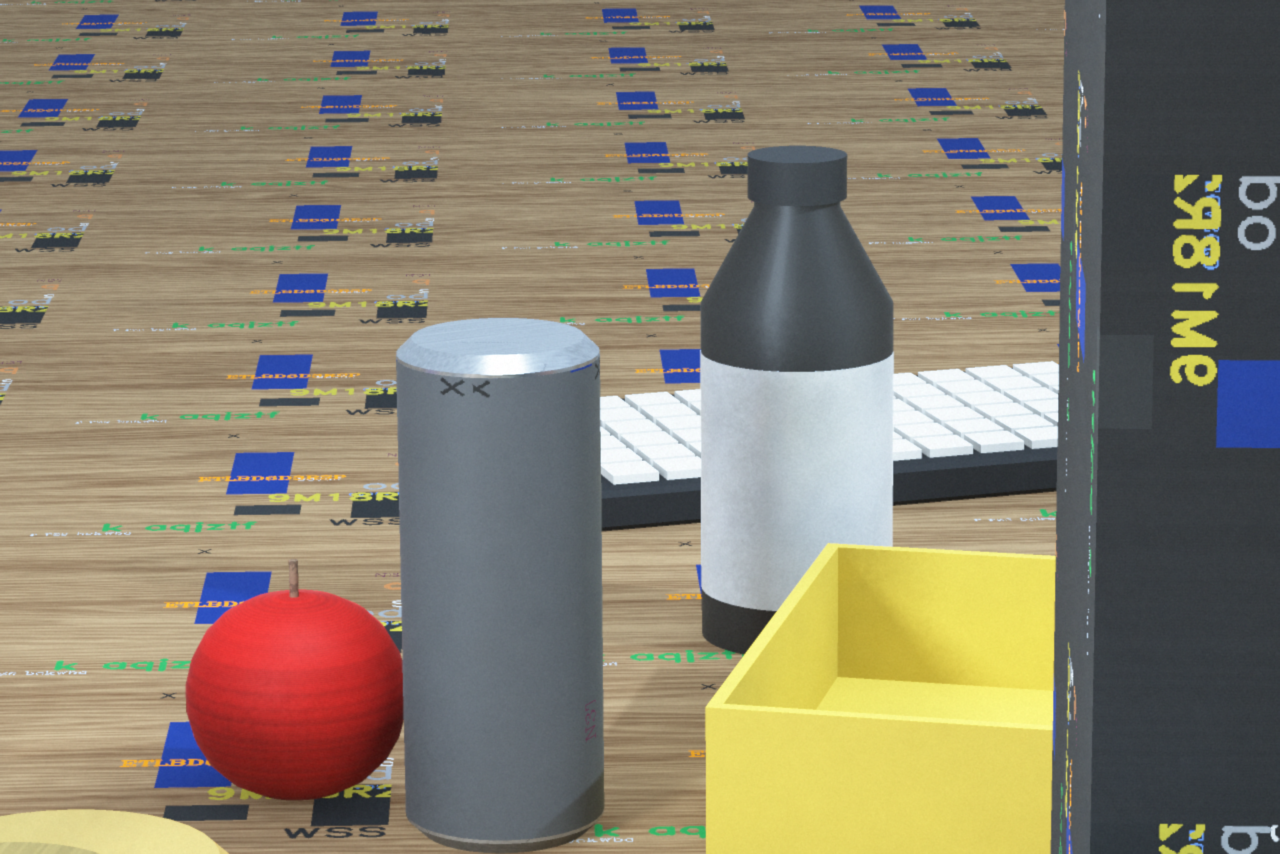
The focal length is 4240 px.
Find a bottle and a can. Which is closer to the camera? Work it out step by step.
Bottle: pixel (791, 394), depth ~ 126.1 cm
Can: pixel (501, 583), depth ~ 109.1 cm
Compare the depths: 109.1 < 126.1
Answer: can
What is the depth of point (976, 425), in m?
1.495
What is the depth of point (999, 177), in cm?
205.4
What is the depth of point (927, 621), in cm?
124.2
